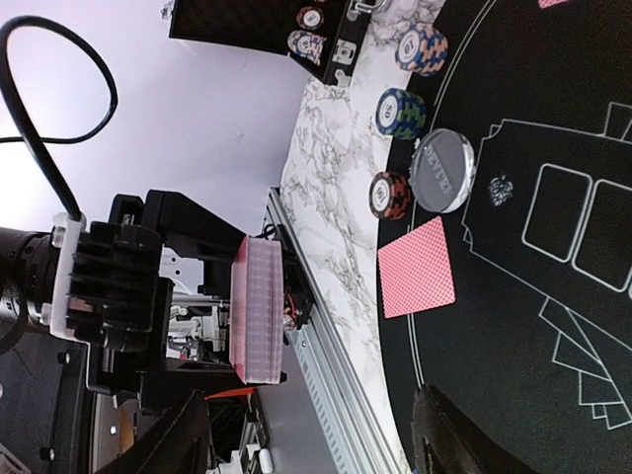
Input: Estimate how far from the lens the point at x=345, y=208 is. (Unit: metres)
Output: Somewhere near 0.385 metres.
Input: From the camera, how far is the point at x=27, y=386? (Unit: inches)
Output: Looks like 112.2 inches.
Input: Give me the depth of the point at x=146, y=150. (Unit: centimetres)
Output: Estimated at 59.6 centimetres.
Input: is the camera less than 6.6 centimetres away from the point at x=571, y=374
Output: no
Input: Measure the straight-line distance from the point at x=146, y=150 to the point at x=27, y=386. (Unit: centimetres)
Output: They're about 430.4 centimetres apart.
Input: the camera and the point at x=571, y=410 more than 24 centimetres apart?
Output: no
